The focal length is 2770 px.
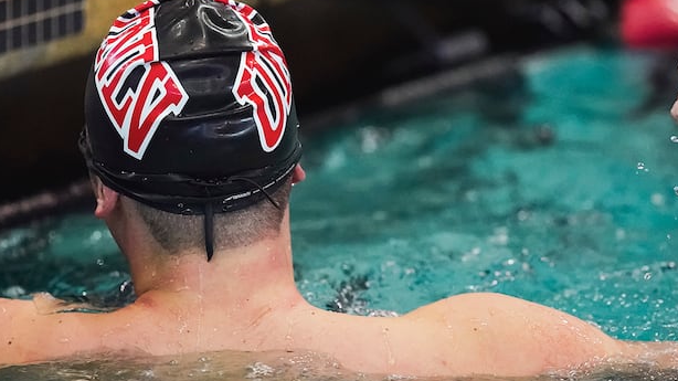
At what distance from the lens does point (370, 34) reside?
39.7 ft

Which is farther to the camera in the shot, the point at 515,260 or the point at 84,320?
the point at 515,260

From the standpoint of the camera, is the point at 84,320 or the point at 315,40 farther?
the point at 315,40

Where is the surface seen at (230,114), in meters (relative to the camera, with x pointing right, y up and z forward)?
(-0.22, 0.16, 5.65)

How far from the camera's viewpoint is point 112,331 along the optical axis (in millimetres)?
5864

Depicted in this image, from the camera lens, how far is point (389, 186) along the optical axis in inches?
402

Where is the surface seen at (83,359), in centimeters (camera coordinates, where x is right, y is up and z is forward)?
(-54, -36, 587)

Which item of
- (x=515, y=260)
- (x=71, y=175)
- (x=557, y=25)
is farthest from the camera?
(x=557, y=25)

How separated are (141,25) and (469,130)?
5.51 metres

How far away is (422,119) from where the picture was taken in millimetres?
11552

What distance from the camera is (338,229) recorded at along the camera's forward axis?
9299 millimetres

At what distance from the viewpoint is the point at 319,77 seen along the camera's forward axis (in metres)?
11.8

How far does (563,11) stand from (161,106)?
771 cm

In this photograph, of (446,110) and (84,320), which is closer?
(84,320)

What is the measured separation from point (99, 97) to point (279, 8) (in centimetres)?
509

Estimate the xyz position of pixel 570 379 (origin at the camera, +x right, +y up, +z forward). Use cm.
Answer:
(50, -41, 599)

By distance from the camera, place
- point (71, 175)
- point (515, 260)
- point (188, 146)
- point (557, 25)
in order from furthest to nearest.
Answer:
point (557, 25) → point (71, 175) → point (515, 260) → point (188, 146)

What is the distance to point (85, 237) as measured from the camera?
30.2 ft

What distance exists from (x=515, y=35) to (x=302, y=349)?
742 centimetres

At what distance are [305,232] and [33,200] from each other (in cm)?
103

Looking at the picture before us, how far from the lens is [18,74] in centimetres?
913

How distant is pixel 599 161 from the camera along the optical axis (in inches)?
414

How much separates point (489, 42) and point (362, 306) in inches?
221
